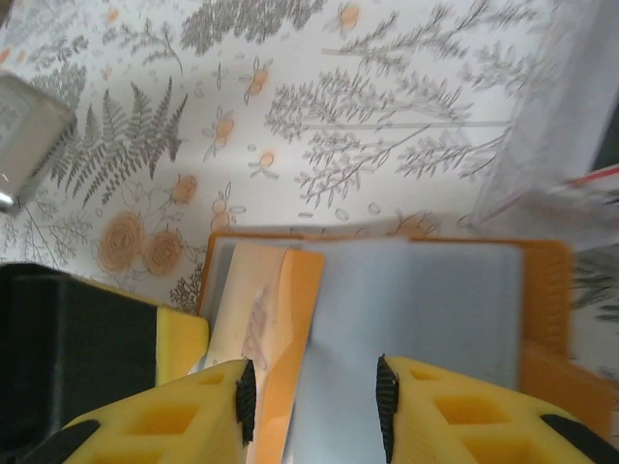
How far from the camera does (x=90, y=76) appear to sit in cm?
31.9

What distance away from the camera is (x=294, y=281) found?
0.15 m

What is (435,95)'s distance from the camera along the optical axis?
0.564ft

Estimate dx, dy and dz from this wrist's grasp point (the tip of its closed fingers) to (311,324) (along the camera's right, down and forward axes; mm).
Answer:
(-1, 1, 56)

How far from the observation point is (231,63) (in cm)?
24.2

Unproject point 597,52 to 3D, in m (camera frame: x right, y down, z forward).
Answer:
(0.111, -0.070, 0.146)

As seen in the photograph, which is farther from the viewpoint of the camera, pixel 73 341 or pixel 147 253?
pixel 147 253

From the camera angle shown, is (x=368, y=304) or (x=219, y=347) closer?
(x=368, y=304)

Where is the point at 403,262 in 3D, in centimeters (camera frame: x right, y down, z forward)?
(3.3, 1.1, 13.7)

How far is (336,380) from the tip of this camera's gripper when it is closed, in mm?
51

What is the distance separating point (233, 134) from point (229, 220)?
2.12 inches

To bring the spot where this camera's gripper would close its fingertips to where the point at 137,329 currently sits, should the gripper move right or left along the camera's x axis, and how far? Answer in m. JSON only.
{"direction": "left", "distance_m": 0.064}

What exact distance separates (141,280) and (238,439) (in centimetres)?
17.1

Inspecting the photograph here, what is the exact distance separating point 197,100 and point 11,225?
20.0 cm

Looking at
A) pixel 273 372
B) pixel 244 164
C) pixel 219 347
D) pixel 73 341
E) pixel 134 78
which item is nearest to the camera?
pixel 73 341

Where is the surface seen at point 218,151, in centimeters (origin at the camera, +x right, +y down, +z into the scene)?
(-5.6, -4.8, 22.4)

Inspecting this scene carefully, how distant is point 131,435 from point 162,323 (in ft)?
0.28

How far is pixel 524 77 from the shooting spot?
15.6 centimetres

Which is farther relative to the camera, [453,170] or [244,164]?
[244,164]

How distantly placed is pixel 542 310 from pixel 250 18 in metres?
0.24

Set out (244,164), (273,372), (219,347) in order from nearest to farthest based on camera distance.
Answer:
(273,372)
(219,347)
(244,164)

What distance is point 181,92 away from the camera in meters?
0.26

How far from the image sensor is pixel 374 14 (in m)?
0.20

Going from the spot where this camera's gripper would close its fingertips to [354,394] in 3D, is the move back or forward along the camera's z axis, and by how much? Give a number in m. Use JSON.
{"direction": "forward", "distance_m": 0.043}

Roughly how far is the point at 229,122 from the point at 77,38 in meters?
0.24

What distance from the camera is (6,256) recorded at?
29.6cm

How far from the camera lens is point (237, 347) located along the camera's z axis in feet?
0.53
